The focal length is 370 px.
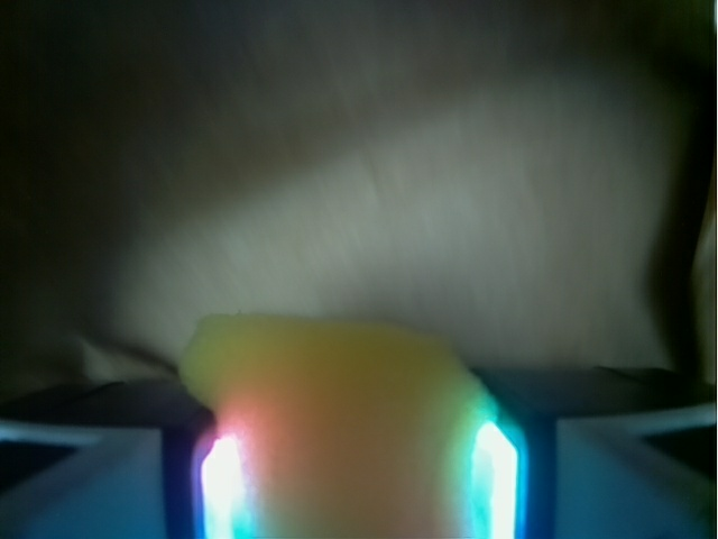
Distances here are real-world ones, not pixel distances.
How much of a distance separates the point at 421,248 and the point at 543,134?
0.04m

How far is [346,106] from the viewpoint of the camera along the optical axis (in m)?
0.07

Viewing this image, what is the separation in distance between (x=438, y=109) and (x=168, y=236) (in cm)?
6.1

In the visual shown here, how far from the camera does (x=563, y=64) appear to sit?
7.4cm

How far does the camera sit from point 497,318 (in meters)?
0.08

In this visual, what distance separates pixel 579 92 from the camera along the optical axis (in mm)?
78

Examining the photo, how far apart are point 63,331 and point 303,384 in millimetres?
54

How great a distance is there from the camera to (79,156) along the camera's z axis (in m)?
0.06

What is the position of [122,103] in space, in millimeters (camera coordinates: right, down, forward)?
(-38, -30, 61)

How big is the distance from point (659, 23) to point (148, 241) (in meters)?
0.12

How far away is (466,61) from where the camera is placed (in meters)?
0.07

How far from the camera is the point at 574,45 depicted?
0.234 ft

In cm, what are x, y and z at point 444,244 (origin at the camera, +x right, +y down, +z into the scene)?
(2.2, -0.7, 7.9)

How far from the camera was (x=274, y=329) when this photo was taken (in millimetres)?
74

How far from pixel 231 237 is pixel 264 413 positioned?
3.6cm

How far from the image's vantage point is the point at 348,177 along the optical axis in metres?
0.08

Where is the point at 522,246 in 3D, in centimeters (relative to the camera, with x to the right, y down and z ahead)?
(3.9, -0.6, 7.9)

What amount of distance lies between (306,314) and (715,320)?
0.09 m
